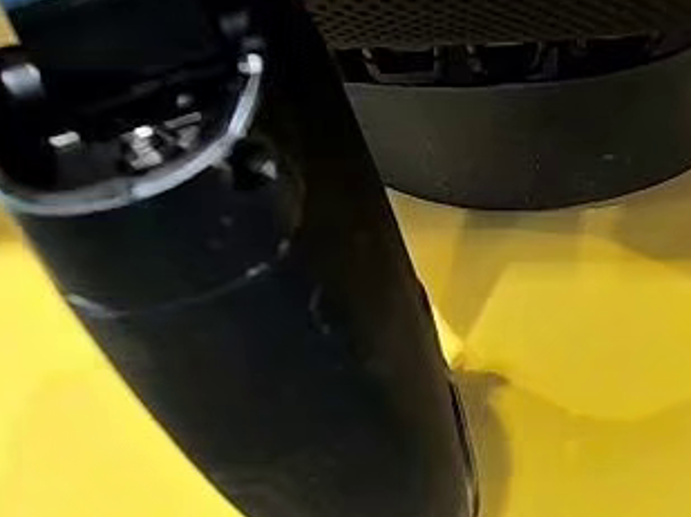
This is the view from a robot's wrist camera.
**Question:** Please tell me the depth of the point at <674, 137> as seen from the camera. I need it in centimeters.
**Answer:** Approximately 15.1 centimeters.

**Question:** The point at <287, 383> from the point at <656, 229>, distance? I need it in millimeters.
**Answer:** roughly 117 millimeters

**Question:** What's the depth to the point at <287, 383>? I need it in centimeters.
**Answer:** Roughly 6.6 centimeters from the viewpoint.

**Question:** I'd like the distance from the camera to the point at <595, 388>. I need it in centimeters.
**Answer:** About 12.6 centimeters from the camera.

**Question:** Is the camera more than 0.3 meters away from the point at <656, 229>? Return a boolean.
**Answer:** false

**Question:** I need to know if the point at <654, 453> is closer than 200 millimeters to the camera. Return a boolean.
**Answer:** true

